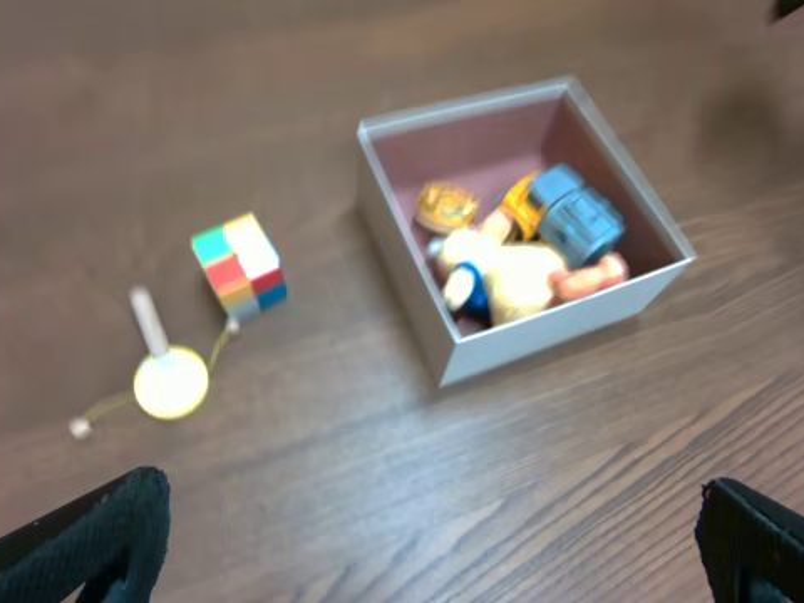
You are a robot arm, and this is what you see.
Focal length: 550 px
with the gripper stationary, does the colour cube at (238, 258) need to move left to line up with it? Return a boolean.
False
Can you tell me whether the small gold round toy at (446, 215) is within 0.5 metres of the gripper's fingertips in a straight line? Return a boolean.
True
